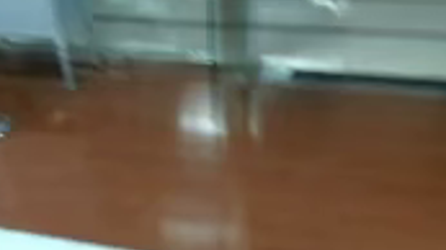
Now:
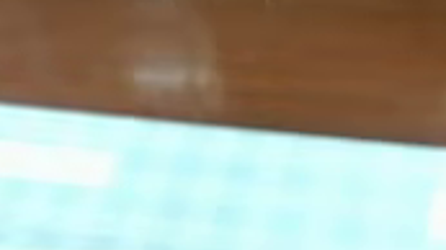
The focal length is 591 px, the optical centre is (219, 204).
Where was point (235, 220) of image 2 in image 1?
out of view
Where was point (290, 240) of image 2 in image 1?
out of view
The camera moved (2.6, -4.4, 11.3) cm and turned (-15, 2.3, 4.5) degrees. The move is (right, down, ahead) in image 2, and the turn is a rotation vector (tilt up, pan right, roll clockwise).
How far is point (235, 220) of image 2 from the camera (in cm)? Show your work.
Same point in image 1: out of view, so can't triangulate
Depth ≈ 78.0 cm
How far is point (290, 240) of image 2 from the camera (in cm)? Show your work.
Same point in image 1: out of view, so can't triangulate
Depth ≈ 75.4 cm
